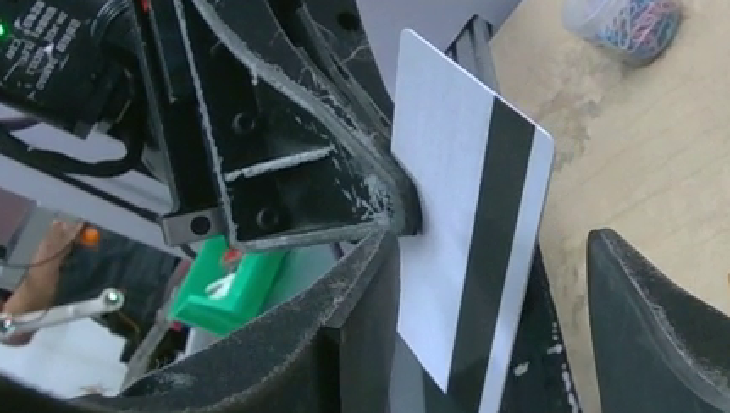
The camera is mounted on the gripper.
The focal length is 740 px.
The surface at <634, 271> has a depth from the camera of 109 mm.
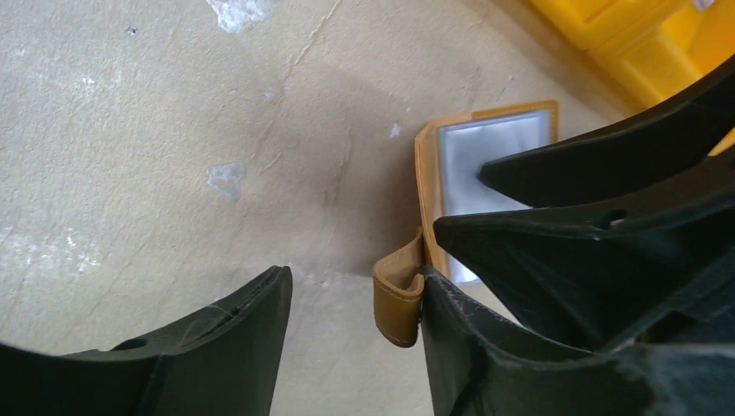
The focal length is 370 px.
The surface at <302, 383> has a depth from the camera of 205 mm.
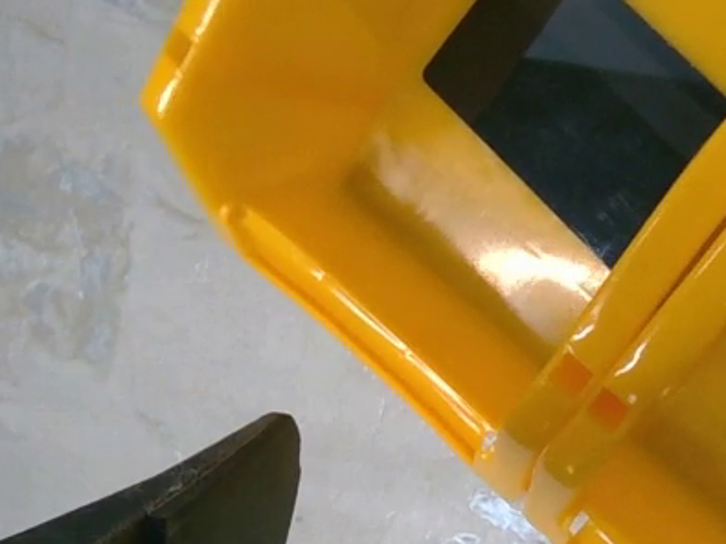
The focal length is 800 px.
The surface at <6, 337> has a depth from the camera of 354 mm.
